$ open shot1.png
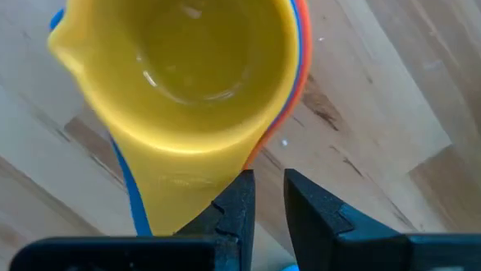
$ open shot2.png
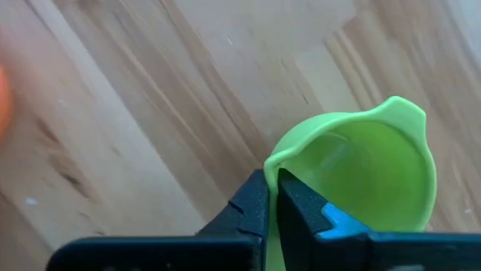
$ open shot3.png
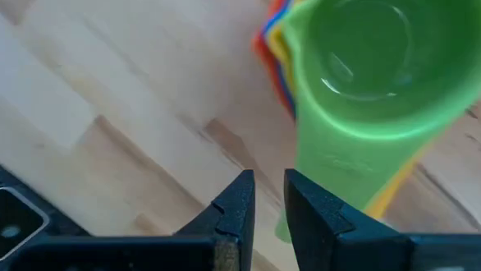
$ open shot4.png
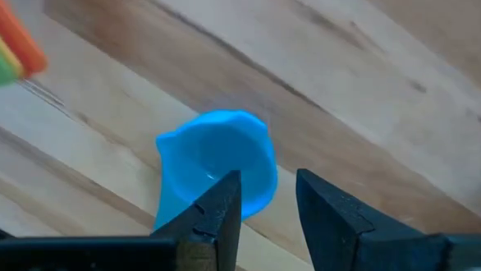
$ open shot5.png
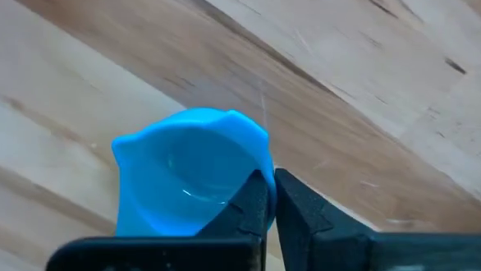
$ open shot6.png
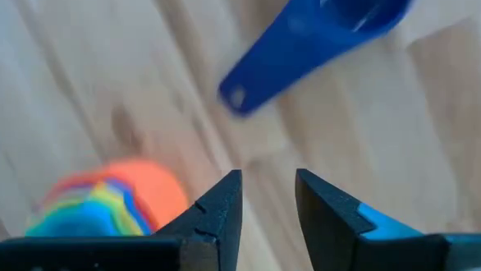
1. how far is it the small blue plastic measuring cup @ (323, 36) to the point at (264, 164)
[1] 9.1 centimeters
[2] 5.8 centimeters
[1] 9.1 centimeters
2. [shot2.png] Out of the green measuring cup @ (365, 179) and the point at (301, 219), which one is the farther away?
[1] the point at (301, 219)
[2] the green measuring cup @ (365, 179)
[2] the green measuring cup @ (365, 179)
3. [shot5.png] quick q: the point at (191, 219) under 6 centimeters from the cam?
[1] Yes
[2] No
[2] No
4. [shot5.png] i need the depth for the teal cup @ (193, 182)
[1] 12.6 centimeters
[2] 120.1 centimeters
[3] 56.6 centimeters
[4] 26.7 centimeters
[1] 12.6 centimeters
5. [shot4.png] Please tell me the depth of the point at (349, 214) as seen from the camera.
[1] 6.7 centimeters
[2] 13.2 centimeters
[1] 6.7 centimeters
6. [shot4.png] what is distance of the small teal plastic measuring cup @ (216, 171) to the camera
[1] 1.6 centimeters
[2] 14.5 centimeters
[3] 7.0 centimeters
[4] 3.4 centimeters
[2] 14.5 centimeters
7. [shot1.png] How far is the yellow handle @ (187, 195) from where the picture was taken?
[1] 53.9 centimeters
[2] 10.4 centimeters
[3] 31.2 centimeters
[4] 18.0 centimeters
[2] 10.4 centimeters
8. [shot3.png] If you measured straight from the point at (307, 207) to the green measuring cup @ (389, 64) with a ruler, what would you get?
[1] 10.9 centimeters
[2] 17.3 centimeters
[1] 10.9 centimeters
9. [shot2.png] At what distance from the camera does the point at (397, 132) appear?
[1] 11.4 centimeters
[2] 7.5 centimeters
[1] 11.4 centimeters
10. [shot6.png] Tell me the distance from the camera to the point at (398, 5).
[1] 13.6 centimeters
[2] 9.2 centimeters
[1] 13.6 centimeters
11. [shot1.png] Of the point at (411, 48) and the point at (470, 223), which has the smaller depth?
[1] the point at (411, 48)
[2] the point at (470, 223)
[1] the point at (411, 48)
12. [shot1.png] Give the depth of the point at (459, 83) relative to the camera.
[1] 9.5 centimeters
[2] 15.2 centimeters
[2] 15.2 centimeters
